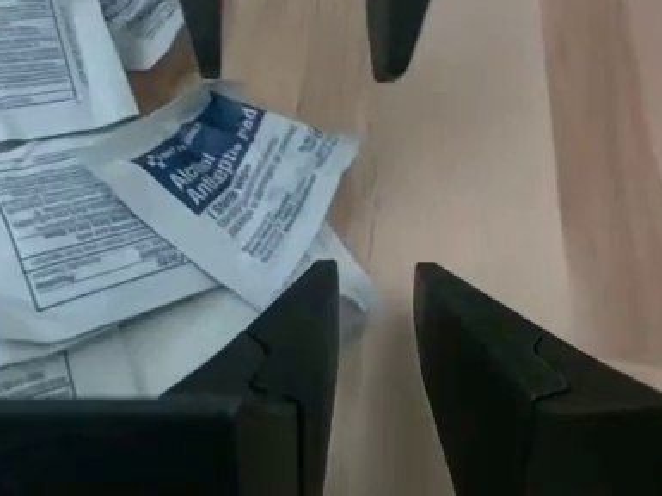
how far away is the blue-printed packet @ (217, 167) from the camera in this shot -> ~12.5cm
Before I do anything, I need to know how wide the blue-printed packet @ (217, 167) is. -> ~4.8cm
